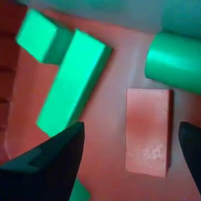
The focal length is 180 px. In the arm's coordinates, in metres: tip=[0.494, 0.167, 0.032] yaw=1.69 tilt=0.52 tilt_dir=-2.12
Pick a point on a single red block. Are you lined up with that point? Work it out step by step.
Single red block: pixel (149, 132)
Going straight down, the gripper lands at: (144, 126)
Gap right in the image: about 0.003 m
Gap up in the image: about -0.004 m
Image right, in the arm's axes = (cos(yaw), sin(yaw)) = (cos(1.69), sin(1.69)) = (-0.119, 0.993)
Image up, in the arm's axes = (-sin(yaw), cos(yaw)) = (-0.993, -0.119)
Move = gap right * image right + gap up * image up = 0.003 * (-0.119, 0.993) + (-0.004) * (-0.993, -0.119) = (0.004, 0.003) m
Goal = tip + move = (0.494, 0.167) + (0.004, 0.003) = (0.498, 0.170) m
Length of the move = sqrt(0.004^2 + 0.003^2) = 0.005 m
Lined up (within 0.02 m)? 0.005 < 0.02, so yes
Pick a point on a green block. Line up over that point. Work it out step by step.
Green block: pixel (73, 82)
Going straight down, the gripper lands at: (144, 126)
Gap right in the image: about -0.057 m
Gap up in the image: about 0.031 m
Image right, in the arm's axes = (cos(yaw), sin(yaw)) = (cos(1.69), sin(1.69)) = (-0.119, 0.993)
Image up, in the arm's axes = (-sin(yaw), cos(yaw)) = (-0.993, -0.119)
Move = gap right * image right + gap up * image up = -0.057 * (-0.119, 0.993) + 0.031 * (-0.993, -0.119) = (-0.024, -0.060) m
Goal = tip + move = (0.494, 0.167) + (-0.024, -0.060) = (0.470, 0.107) m
Length of the move = sqrt((-0.024)^2 + (-0.060)^2) = 0.065 m
Already lined up (within 0.02 m)? 0.065 >= 0.02, so no
